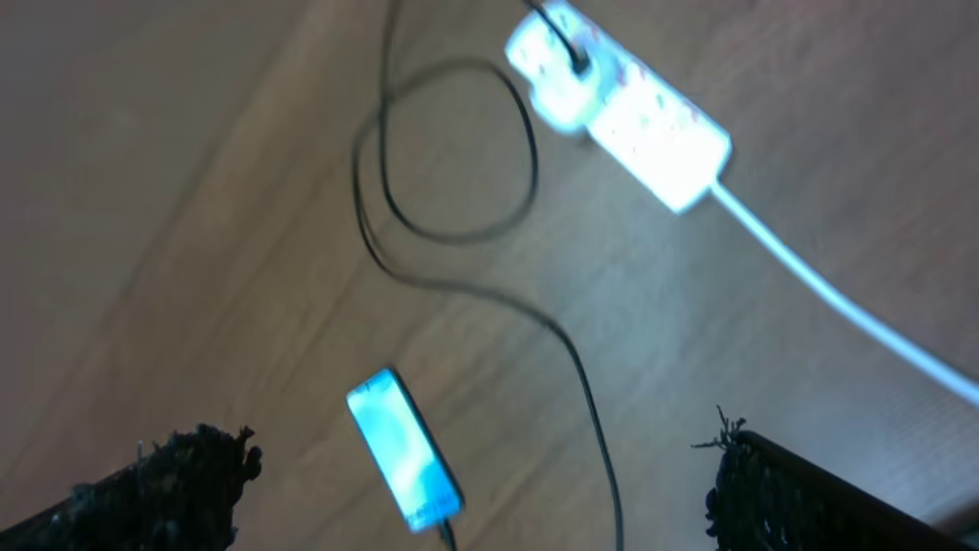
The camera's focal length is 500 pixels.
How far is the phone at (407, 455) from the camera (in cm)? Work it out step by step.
True size: about 16.3 cm
Edges: (369, 380), (441, 521)
Size in the image = sqrt((441 - 369)^2 + (521 - 380)^2) = 158 px
Distance from the camera = focal length * true size / size in the image = 500 * 16.3 / 158 = 51.6 cm
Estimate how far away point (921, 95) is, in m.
0.34
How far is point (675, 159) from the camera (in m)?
0.38
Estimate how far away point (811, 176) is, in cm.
36.5
